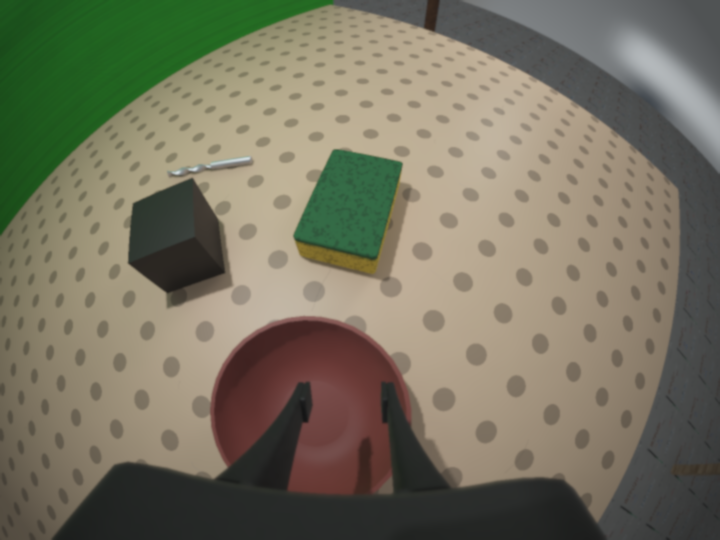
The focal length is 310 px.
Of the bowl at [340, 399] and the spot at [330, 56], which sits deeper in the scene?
spot at [330, 56]
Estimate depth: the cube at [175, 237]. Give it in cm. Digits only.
20
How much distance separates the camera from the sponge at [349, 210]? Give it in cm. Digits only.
25
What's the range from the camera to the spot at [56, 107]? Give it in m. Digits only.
0.28
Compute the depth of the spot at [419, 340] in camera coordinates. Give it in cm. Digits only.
24
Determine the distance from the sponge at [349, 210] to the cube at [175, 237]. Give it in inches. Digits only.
6
